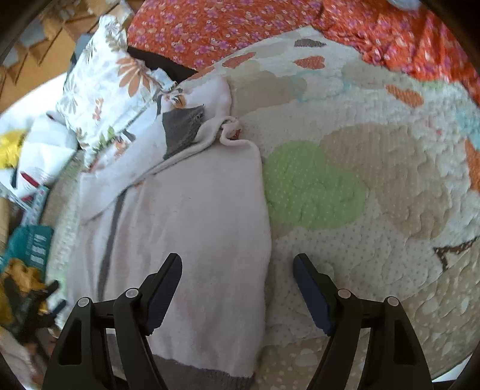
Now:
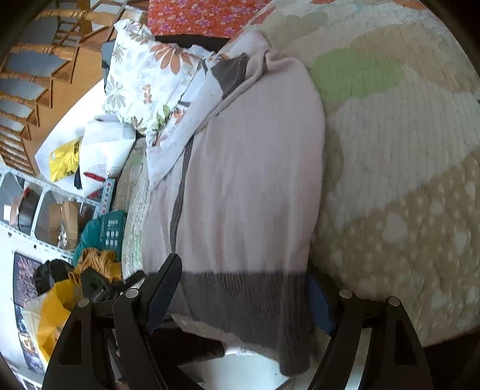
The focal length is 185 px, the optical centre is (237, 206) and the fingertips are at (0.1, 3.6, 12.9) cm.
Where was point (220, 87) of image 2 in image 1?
[165, 141]
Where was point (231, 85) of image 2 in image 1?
[176, 145]
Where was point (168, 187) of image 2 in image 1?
[96, 233]
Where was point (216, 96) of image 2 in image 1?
[159, 149]
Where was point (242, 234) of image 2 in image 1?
[169, 328]
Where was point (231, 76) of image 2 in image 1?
[179, 134]
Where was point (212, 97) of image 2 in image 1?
[155, 149]
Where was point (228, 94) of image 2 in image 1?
[170, 156]
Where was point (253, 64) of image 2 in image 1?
[206, 130]
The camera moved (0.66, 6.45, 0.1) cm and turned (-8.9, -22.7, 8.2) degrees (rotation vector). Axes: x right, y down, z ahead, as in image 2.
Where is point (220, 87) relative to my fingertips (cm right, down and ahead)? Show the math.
Match in image 1: (165, 141)
Lens distortion: too large to triangulate
Depth: about 24.7 cm
Right of the camera: about -2.7 cm
Down from the camera: about -18.7 cm
Offset = (right, down, depth) - fingertips = (-2.7, -18.7, 24.7) - (0.1, 3.6, 12.9) = (-2.8, -22.3, 11.8) cm
Is that point where the fingertips would close? no
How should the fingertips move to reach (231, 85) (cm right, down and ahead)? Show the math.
Match in image 1: (176, 145)
Lens distortion: too large to triangulate
Depth: about 22.6 cm
Right of the camera: about -0.9 cm
Down from the camera: about -17.5 cm
Offset = (right, down, depth) - fingertips = (-0.9, -17.5, 22.6) - (0.1, 3.6, 12.9) = (-1.0, -21.1, 9.7) cm
Is that point where the fingertips would close? no
